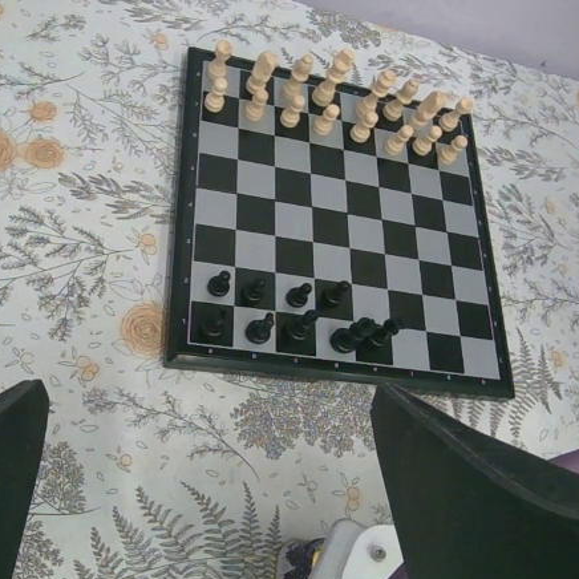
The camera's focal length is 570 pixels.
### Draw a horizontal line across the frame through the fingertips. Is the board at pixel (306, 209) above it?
yes

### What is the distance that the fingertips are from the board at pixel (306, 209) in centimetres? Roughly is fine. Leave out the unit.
34

